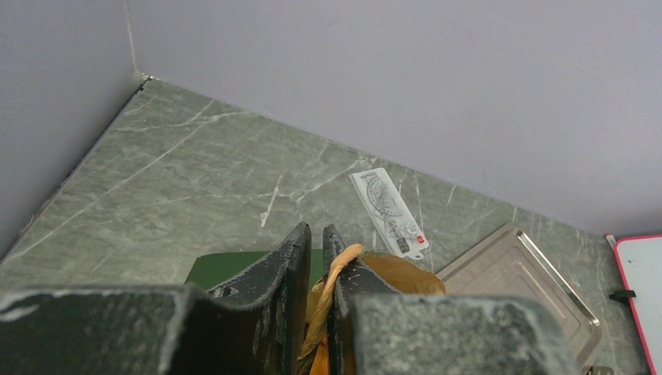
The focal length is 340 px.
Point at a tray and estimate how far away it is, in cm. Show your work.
Position in the image: (504, 267)
Opposite edges: (466, 251), (600, 326)
Span in the image = sqrt((600 - 466)**2 + (326 - 251)**2) = 154 px
Actual span ~ 28.8 cm
Depth = focal length * actual span / span in the image = 340 * 28.8 / 154 = 63.6 cm
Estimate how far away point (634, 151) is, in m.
0.576
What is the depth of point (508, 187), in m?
0.694
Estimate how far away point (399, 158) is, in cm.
67.9
